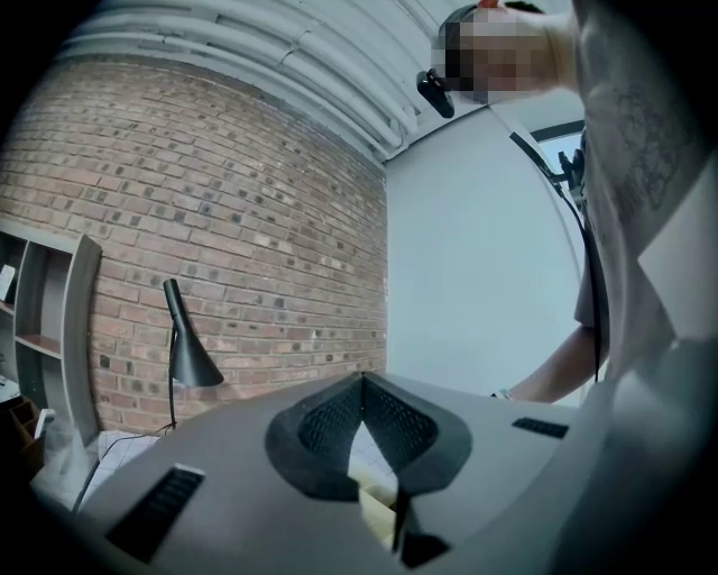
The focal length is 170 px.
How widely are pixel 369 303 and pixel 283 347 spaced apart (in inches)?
21.71

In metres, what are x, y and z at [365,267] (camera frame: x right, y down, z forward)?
(0.034, -0.119, 1.031)

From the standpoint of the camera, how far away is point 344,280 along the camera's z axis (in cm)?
90.6

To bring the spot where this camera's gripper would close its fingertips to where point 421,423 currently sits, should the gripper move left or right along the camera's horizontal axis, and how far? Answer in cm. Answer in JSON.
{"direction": "right", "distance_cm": 1.7}

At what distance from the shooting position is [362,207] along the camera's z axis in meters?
1.107

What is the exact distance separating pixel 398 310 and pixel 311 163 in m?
1.056

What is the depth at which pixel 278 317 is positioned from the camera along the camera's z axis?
0.639 m

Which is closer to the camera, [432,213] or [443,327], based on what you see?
[443,327]

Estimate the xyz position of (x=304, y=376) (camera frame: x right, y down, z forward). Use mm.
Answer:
(-241, 393, 672)

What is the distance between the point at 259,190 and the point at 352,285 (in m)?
0.665

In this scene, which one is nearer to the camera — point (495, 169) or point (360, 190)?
point (495, 169)

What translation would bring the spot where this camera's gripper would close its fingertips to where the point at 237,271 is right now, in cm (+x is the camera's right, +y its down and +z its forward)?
(-46.3, -11.3, 43.9)

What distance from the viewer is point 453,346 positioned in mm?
781

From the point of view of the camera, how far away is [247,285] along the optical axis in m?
0.569

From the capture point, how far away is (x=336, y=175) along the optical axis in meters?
0.975

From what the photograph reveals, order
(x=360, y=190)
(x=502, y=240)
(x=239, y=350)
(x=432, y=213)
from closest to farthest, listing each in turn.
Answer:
(x=239, y=350) → (x=502, y=240) → (x=432, y=213) → (x=360, y=190)

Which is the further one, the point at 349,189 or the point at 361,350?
the point at 349,189

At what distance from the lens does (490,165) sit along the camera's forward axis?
75.7 cm

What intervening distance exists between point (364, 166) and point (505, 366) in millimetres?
1603

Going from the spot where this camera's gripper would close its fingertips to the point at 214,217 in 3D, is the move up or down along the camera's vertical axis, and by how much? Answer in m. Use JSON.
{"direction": "up", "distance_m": 0.319}

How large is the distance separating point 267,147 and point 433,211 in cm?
105.0

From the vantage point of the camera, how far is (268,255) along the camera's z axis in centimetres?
64.1

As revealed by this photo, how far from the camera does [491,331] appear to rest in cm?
66.3

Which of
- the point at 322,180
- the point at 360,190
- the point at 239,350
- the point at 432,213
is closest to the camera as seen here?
the point at 239,350

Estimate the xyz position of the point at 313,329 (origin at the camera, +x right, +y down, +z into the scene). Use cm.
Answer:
(-20.8, 19.2, 73.8)

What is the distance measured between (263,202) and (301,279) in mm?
384

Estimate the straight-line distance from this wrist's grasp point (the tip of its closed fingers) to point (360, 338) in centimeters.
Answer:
85.2
